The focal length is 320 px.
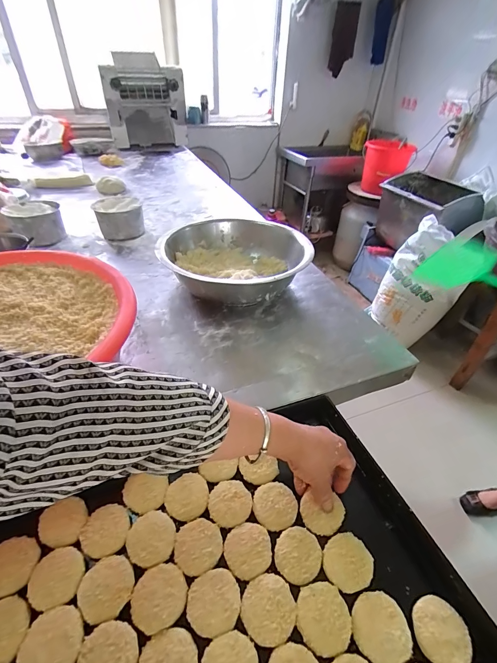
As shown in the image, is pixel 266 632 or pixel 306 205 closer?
pixel 266 632

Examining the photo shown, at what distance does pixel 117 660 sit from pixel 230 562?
0.448 ft

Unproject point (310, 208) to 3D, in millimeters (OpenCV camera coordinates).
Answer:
(477, -941, 2425)

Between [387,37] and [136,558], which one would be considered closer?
[136,558]

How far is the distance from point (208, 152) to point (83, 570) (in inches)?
97.67

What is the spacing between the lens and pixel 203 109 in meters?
2.091

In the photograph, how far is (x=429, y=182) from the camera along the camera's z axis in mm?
1901

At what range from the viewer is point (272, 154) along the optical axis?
234.8 cm

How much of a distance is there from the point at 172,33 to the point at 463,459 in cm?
221.5

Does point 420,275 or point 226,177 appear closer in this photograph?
point 420,275

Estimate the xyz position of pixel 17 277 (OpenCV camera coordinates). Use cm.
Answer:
(-42.2, -9.8, 57.8)

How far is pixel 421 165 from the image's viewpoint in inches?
78.86

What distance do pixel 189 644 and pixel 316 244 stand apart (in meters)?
2.462

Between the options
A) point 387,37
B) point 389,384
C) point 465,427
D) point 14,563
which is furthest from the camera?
point 387,37

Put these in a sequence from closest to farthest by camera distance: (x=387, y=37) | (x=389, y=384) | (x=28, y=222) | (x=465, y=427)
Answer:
(x=389, y=384), (x=28, y=222), (x=465, y=427), (x=387, y=37)

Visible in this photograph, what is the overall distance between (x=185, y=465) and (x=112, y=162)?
5.868ft

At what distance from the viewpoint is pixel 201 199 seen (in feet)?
4.023

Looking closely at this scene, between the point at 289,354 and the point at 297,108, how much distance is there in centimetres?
219.4

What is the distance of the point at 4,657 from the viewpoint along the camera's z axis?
0.316m

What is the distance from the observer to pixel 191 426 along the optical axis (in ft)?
1.012

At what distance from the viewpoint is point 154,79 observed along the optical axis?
1.612m

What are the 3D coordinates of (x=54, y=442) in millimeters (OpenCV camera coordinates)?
(-147, 84, 240)

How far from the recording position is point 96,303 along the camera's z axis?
53.8 centimetres
